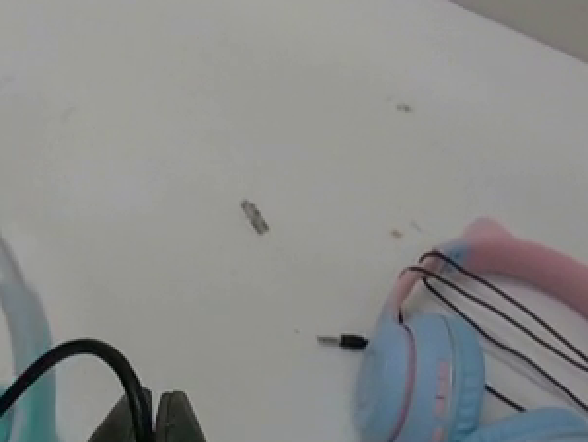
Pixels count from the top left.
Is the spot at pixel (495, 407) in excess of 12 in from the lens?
Yes.

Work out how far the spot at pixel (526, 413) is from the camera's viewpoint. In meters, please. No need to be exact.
The estimated depth of the spot at pixel (526, 413) from the camera is 0.40 m.

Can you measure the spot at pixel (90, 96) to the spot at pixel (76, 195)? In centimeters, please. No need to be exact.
The straight-line distance between the spot at pixel (90, 96) and the spot at pixel (76, 195) is 10 cm.

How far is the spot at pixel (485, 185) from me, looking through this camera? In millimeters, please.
Looking through the camera, the spot at pixel (485, 185) is about 597 mm away.

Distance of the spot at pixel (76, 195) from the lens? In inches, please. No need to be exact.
The camera sees the spot at pixel (76, 195) at a depth of 21 in.

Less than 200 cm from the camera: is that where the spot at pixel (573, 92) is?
Yes.

